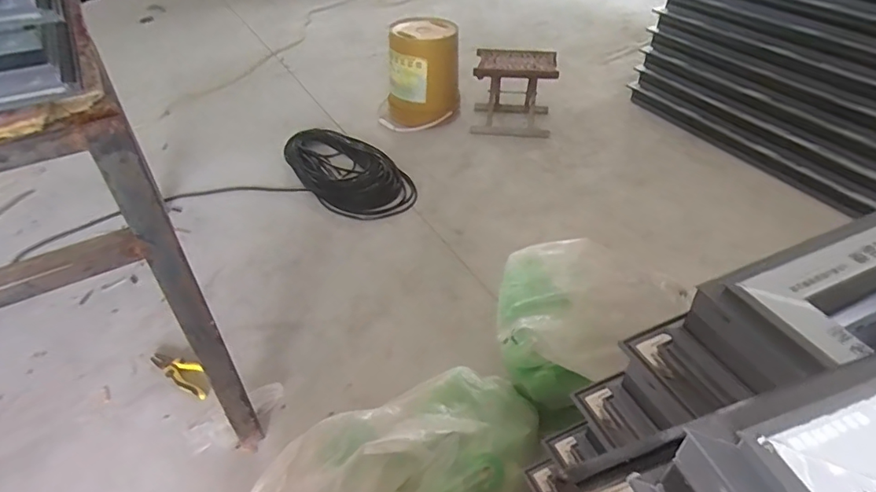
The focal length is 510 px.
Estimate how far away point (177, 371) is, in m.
1.179
